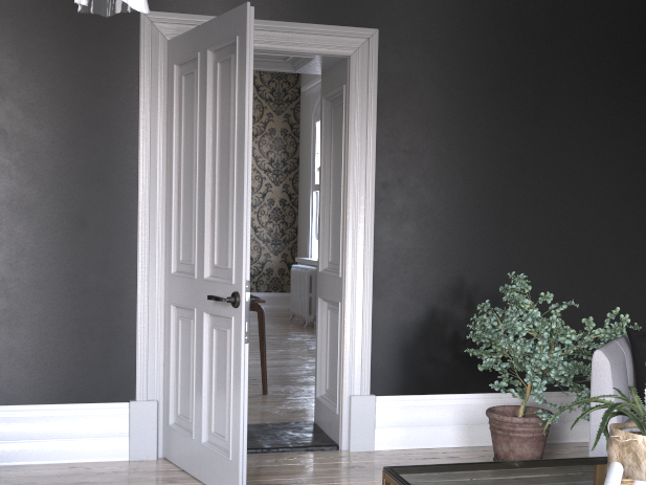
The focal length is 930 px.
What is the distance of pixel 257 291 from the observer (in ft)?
48.0

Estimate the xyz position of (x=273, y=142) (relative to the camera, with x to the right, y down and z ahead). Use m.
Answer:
(-0.77, -1.56, 14.65)

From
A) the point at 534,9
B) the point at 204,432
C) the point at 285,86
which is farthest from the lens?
the point at 285,86

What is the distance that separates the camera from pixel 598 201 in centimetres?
597

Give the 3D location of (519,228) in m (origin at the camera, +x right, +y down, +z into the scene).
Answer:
(1.24, -0.08, 5.84)

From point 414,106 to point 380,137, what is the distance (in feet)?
0.94

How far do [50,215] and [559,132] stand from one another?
314 cm

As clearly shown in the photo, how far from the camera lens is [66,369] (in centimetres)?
518

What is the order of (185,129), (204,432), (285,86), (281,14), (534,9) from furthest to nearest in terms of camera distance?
(285,86)
(534,9)
(281,14)
(185,129)
(204,432)

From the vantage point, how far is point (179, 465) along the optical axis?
508 centimetres

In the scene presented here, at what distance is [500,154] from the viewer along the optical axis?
5.80 metres

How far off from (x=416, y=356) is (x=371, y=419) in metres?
0.48

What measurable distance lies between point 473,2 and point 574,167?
1212 mm

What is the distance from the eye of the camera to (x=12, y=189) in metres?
5.10

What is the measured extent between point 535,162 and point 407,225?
93cm

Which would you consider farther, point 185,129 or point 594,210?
point 594,210

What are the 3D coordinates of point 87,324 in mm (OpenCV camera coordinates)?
(-1322, 459, 5206)

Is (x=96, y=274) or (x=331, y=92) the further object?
(x=331, y=92)

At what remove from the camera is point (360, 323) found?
559 centimetres

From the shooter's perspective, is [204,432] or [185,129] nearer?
[204,432]

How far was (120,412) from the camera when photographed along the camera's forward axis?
5239 millimetres

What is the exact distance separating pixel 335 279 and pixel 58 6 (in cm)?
224

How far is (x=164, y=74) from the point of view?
17.3 feet
